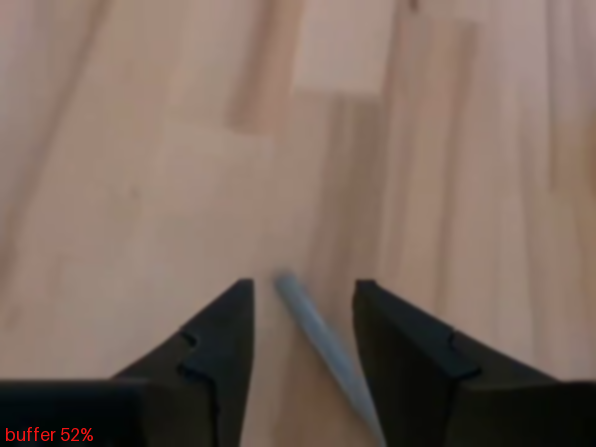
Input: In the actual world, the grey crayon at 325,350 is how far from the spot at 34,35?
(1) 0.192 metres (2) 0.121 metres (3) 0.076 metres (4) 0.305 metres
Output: (1)
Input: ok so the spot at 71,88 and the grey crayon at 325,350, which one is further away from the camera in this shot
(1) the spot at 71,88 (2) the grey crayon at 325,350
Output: (1)
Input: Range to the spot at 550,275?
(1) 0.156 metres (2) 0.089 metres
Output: (1)
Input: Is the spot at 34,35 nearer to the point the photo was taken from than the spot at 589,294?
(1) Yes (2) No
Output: (2)
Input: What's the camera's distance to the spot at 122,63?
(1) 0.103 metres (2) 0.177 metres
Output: (2)
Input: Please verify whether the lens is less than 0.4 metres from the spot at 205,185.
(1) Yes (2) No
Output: (1)
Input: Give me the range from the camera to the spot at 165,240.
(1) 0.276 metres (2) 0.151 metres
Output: (2)
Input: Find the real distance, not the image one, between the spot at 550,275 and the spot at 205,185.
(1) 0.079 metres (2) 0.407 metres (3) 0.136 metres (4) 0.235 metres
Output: (3)
